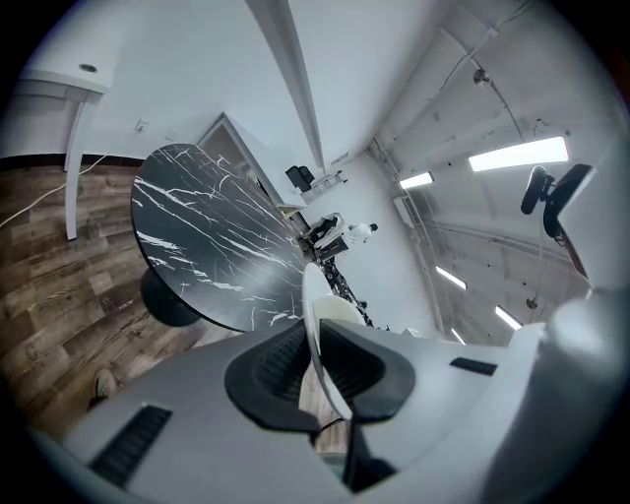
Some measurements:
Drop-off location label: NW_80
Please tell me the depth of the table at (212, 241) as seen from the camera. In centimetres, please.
33
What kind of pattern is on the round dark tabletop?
It has a marble-like pattern of white streaks and veins on a dark background.
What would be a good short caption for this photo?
A fisheye view of a white room with a round, dark marble-patterned table and a wood-look floor.
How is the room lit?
It is lit by several bright, white rectangular lights on the ceiling.
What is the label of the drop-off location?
The drop-off location is labelled NW_80.
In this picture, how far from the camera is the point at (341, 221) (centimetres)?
278
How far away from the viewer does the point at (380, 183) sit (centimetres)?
403
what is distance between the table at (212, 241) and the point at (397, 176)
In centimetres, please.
437
